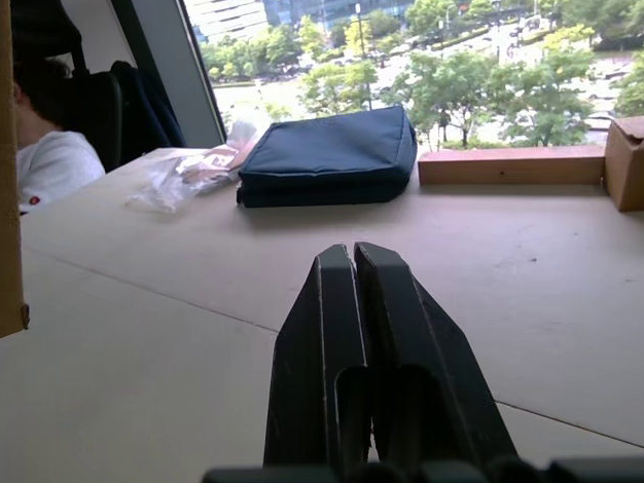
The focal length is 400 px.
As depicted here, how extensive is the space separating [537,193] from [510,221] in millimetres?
55

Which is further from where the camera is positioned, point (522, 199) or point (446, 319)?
point (522, 199)

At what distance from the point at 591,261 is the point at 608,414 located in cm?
13.8

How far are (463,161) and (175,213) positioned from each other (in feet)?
1.289

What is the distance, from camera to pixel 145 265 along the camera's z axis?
0.468 meters

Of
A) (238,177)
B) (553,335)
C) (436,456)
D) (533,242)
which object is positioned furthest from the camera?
(238,177)

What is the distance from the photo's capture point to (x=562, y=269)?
0.308 m

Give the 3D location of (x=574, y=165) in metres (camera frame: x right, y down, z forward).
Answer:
(0.247, -0.074, 0.392)

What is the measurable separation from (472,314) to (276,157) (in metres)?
0.349

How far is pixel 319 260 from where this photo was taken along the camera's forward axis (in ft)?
0.275

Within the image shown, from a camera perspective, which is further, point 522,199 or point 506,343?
point 522,199

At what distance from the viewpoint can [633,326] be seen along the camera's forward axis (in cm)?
24.9

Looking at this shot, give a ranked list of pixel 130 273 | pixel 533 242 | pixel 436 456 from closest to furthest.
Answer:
pixel 436 456 → pixel 533 242 → pixel 130 273

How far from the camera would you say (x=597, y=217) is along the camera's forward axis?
13.84 inches

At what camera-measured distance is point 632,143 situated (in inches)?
12.77

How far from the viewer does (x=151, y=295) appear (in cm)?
41.2

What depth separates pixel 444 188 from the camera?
0.455 meters

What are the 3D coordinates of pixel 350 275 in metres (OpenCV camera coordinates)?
(0.005, 0.007, 0.078)

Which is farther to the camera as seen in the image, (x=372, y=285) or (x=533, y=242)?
(x=533, y=242)

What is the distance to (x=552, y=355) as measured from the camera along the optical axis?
24.5cm

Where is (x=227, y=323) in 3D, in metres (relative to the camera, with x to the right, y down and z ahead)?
(-0.082, 0.071, 0.348)

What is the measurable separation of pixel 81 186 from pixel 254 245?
1.998 feet

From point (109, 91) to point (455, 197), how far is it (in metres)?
0.938
